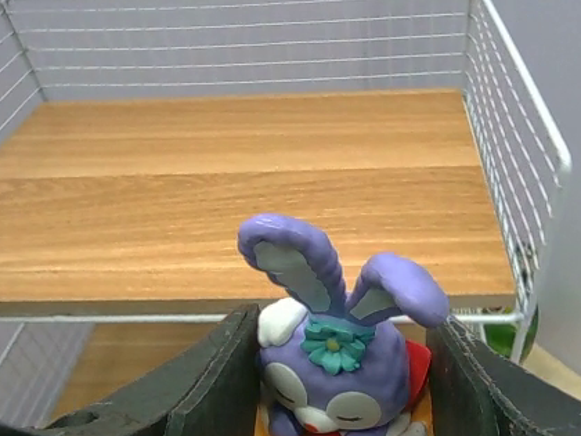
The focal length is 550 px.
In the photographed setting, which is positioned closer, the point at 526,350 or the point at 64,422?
the point at 64,422

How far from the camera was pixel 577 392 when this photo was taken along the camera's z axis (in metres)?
0.607

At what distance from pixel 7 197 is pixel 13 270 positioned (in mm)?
66

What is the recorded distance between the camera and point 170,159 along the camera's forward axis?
0.323 meters

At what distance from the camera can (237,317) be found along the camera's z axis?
13.5 centimetres

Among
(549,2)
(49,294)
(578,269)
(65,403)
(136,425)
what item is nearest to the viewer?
(136,425)

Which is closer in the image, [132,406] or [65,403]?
[132,406]

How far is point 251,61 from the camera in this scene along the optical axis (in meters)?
0.630

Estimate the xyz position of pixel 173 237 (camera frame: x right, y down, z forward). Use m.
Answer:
(-0.055, 0.010, 0.266)

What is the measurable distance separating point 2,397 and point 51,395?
5.1cm

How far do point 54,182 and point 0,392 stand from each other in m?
0.141

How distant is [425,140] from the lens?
0.309 meters

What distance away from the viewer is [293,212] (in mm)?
272

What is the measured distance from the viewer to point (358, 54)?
25.91 inches

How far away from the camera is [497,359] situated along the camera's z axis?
9.8 centimetres

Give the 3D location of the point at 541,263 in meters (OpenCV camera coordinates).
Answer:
(0.094, 0.017, 0.195)

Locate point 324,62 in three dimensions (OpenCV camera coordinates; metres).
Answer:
(0.042, -0.184, 0.662)

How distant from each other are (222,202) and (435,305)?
206mm

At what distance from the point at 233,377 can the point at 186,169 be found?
0.222 m

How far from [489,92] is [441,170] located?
0.214ft

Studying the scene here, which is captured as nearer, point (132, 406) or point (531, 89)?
point (132, 406)

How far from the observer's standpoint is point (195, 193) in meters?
0.293

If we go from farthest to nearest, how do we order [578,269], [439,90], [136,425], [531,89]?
[578,269], [439,90], [531,89], [136,425]
